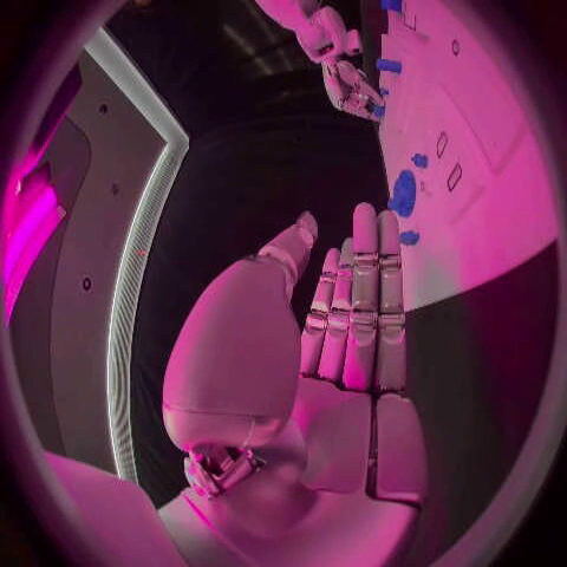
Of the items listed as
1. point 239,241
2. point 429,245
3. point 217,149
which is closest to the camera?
point 429,245

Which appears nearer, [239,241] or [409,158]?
[409,158]

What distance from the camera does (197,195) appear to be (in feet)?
3.184

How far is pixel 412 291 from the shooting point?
0.178 m

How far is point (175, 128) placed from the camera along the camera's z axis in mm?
1083

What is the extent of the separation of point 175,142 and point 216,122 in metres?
0.492

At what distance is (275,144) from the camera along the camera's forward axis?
811 mm

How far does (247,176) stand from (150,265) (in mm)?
960

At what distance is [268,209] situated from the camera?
2.407ft

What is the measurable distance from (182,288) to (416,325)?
1007 millimetres

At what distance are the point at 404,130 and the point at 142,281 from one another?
1599 millimetres

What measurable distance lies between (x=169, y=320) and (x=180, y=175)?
1.094 meters

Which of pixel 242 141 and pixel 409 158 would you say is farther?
pixel 242 141

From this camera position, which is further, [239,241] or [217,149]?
[217,149]

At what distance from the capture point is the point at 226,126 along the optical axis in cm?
108.9

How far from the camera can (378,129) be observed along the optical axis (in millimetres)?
278

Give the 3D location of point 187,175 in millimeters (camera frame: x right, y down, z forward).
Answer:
(-853, -755, 1122)

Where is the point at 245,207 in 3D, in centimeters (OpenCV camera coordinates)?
(-21.1, -31.7, 77.9)

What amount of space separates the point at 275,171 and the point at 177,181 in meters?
1.070

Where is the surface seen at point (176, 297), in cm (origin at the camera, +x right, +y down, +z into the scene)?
(-64.6, 5.8, 82.7)

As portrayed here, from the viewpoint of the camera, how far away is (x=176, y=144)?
1156 millimetres

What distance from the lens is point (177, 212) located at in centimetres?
103.1

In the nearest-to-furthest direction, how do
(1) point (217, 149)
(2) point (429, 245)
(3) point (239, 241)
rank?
(2) point (429, 245)
(3) point (239, 241)
(1) point (217, 149)
